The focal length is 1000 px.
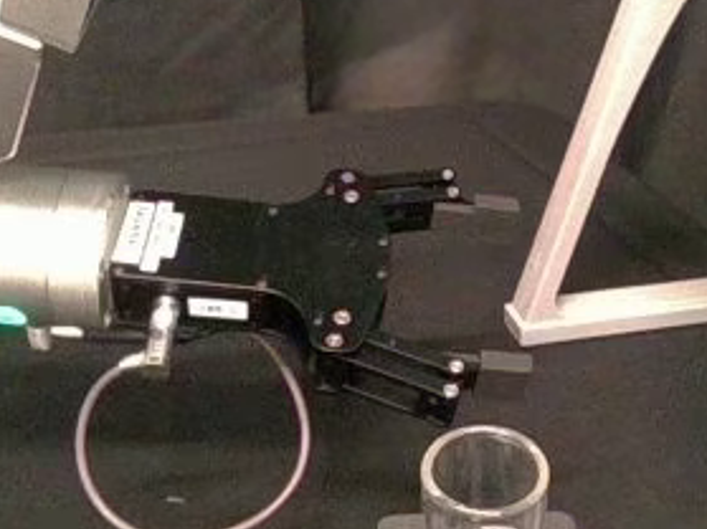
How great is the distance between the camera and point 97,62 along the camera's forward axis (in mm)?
744

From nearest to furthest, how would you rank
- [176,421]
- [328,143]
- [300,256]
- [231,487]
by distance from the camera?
[300,256]
[231,487]
[176,421]
[328,143]

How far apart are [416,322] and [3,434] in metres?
0.212

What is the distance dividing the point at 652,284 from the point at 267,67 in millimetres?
351

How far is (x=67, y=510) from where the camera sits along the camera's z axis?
0.409m

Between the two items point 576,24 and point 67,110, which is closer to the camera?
point 67,110

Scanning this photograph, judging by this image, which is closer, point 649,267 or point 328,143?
point 649,267

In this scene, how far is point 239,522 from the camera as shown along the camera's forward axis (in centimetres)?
40.4

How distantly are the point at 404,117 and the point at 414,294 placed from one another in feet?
0.919

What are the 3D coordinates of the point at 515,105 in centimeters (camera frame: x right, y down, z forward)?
(13.7, -13.5, 83.1)

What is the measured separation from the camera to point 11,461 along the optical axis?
433 millimetres

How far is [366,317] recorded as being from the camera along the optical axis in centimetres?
34.5

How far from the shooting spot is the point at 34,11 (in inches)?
10.39

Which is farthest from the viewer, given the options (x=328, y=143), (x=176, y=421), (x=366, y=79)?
(x=366, y=79)

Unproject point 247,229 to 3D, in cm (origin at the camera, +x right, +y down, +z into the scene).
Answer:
(-3.8, -1.3, 36.6)

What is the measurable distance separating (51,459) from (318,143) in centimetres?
37.8

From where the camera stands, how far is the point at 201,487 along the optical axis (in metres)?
0.420

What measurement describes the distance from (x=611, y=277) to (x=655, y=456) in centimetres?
15.6

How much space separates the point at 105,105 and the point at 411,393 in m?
0.492

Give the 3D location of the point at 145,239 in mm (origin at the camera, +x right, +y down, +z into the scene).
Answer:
(-73, -9, 355)

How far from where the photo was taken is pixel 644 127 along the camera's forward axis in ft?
2.860

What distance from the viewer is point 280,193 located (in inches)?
26.84

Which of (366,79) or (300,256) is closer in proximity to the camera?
(300,256)
